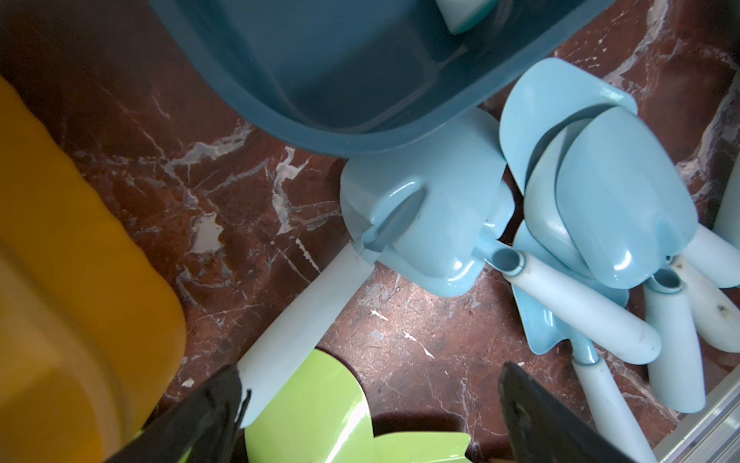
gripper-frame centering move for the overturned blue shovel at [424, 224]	2.6 cm to the right; 3.5 cm up
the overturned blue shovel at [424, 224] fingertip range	6.5 cm
